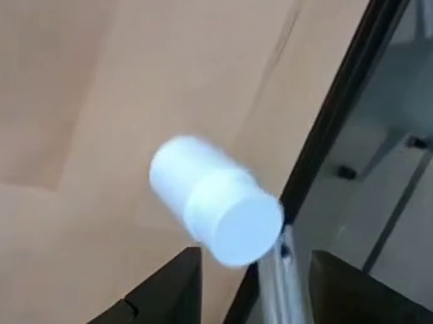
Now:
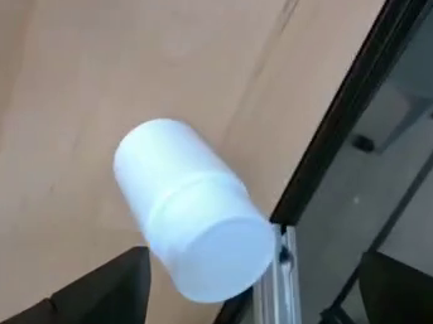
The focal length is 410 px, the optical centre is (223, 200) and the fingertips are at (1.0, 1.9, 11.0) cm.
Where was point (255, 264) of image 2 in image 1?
[266, 237]
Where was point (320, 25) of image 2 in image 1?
[302, 64]
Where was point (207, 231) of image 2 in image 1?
[231, 208]
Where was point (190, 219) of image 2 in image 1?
[217, 201]
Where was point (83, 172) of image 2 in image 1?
[126, 181]
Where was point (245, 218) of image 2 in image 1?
[256, 198]
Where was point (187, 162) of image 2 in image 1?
[211, 163]
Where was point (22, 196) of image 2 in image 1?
[82, 201]
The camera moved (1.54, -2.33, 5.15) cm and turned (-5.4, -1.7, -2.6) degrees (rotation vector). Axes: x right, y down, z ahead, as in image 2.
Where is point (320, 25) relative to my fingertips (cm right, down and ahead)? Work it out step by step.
Match in image 1: (302, 64)
Lens distortion: small
With the camera's turn undone = (302, 64) rotated by (5.4, 1.7, 2.6) degrees = (325, 23)
Parallax in x = 325 − 320 = 5 px, too small to triangulate
Depth by eye ≈ 20.0 cm
Right of the camera = (x − centre x) × depth / focal length = (320 − 223) × 20.0 / 410 = 4.7 cm
Down from the camera = (y − centre y) × depth / focal length = (25 − 200) × 20.0 / 410 = -8.5 cm
Offset = (right, down, depth) − fingertips = (4.7, -8.5, 20.0) − (1.0, 1.9, 11.0) = (3.7, -10.4, 9.0) cm
Between the fingers? no
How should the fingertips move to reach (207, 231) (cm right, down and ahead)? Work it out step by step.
Match in image 1: (231, 208)
Lens distortion: small
With the camera's turn undone = (231, 208) rotated by (5.4, 1.7, 2.6) degrees = (244, 170)
Parallax in y = 170 − 231 = -61 px
Pixels from centre = 170 − 200 = -30 px
Depth = (focal length × move down − pixels from centre × move ahead) / parallax = (410 × (-2.33) − (-30) × 5.15) / (-61) = (-955.3 − (-154.5)) / (-61) = -800.8 / (-61) = 13.1 cm
Right of the camera = (x − centre x) × depth / focal length = (207 − 223) × 13.1 / 410 = -0.5 cm
Down from the camera = (y − centre y) × depth / focal length = (231 − 200) × 13.1 / 410 = 1.0 cm
Offset = (right, down, depth) − fingertips = (-0.5, 1.0, 13.1) − (1.0, 1.9, 11.0) = (-1.5, -0.9, 2.1) cm
Between the fingers? no
